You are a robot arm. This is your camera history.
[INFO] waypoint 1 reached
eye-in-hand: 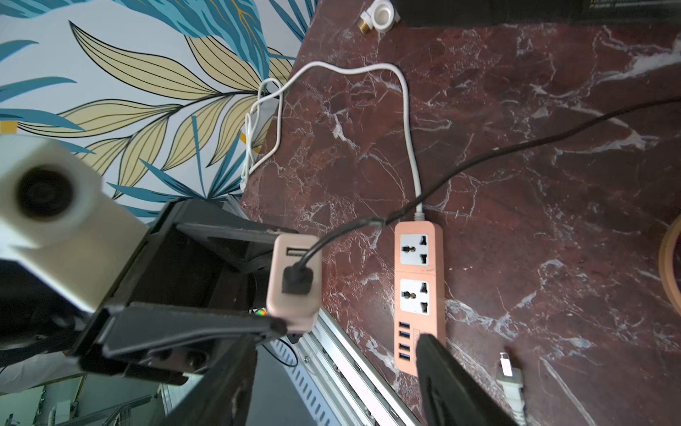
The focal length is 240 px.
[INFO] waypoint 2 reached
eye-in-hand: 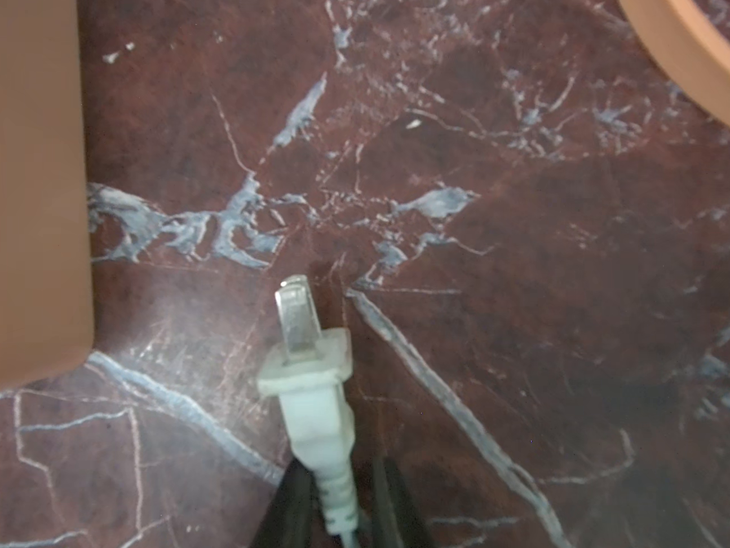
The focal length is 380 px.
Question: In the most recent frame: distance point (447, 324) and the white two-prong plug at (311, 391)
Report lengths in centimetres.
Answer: 4.1 cm

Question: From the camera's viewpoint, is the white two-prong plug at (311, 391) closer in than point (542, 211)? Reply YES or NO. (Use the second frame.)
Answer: YES

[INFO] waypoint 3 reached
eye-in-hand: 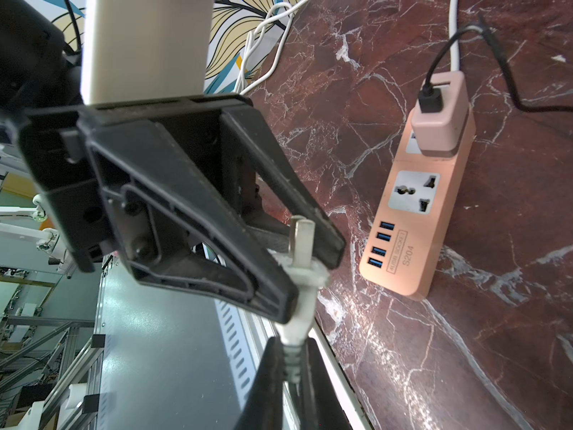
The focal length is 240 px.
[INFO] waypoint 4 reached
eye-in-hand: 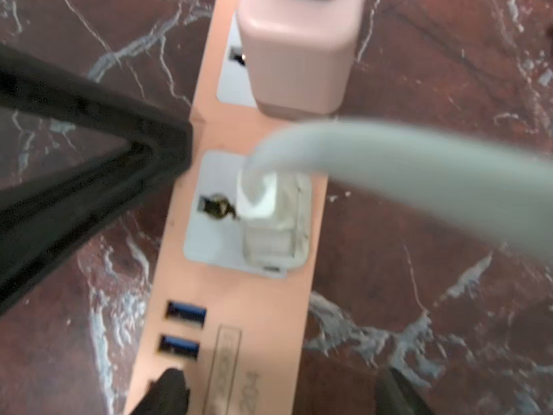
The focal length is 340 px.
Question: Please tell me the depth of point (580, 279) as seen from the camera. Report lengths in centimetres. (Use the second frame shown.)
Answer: 10.3 cm

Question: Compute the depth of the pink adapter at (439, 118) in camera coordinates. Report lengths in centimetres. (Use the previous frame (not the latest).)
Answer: 16.0 cm

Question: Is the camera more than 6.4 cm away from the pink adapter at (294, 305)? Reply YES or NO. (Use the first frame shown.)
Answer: YES

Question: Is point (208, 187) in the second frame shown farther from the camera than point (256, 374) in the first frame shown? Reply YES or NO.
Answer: NO

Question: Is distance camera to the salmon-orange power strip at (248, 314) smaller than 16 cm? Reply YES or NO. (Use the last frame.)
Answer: YES

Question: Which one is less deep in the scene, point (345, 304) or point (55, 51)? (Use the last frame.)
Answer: point (345, 304)

